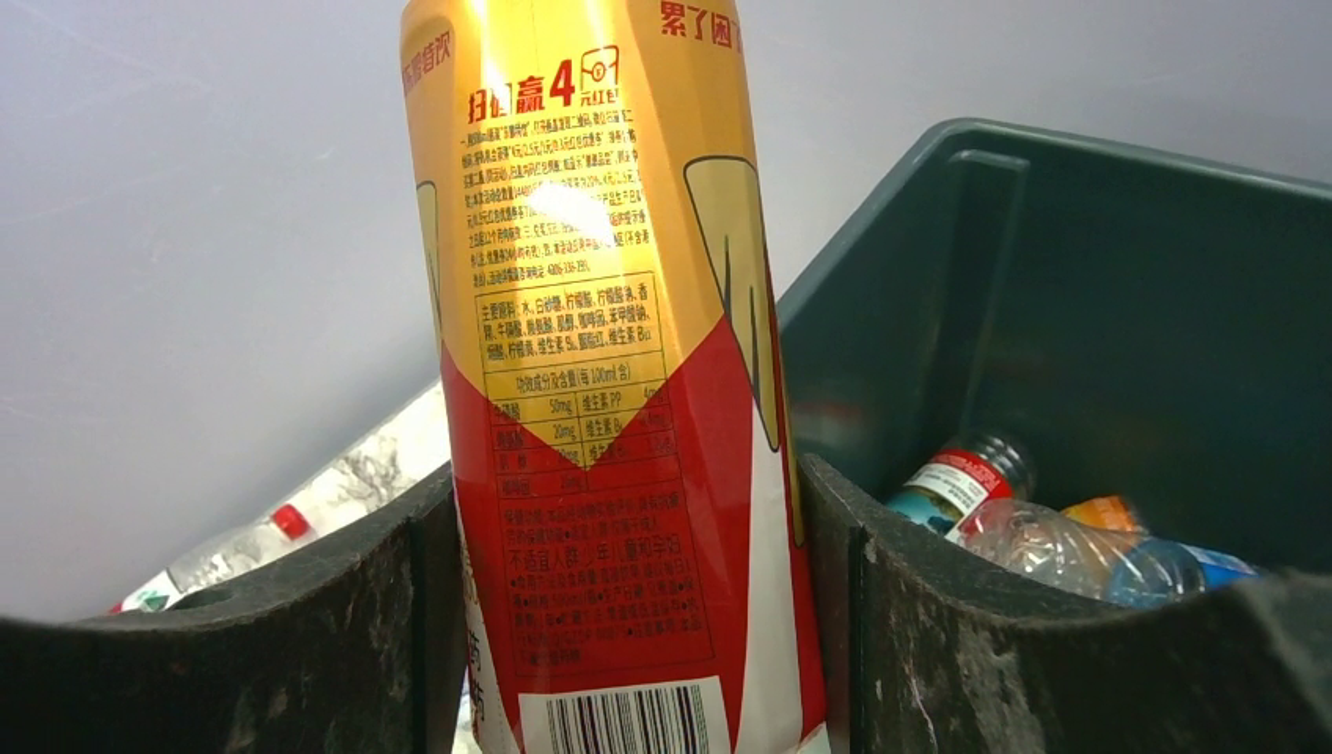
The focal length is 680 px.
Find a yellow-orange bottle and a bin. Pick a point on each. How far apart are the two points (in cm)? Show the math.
Yellow-orange bottle: pixel (640, 605), depth ≈ 9.7 cm
Bin: pixel (1065, 291), depth ≈ 37.0 cm
Difference in the image plane ≈ 23.5 cm
Depth difference = 37.0 - 9.7 = 27.3 cm
Distance = √(difference in the image plane² + depth difference²) = √(23.5² + 27.3²) = 36.0 cm
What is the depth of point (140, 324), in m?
0.546
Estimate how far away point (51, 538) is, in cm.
56.5
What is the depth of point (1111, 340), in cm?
37.3
